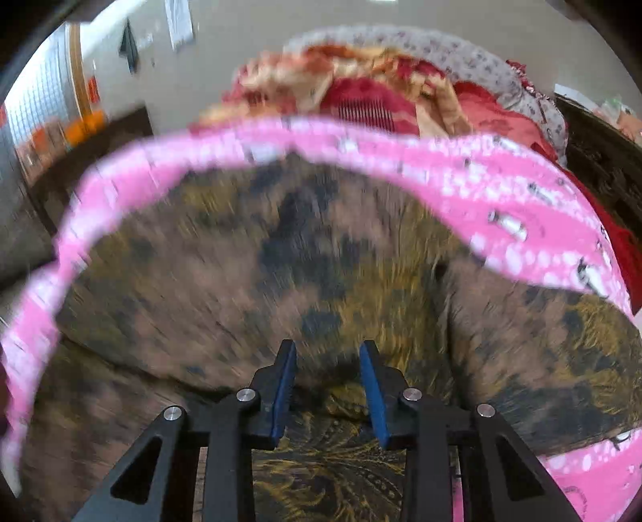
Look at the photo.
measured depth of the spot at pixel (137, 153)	32.6 centimetres
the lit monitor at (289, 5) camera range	no lit monitor visible
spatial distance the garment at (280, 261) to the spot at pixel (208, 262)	6.4 centimetres
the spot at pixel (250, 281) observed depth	17.2 centimetres
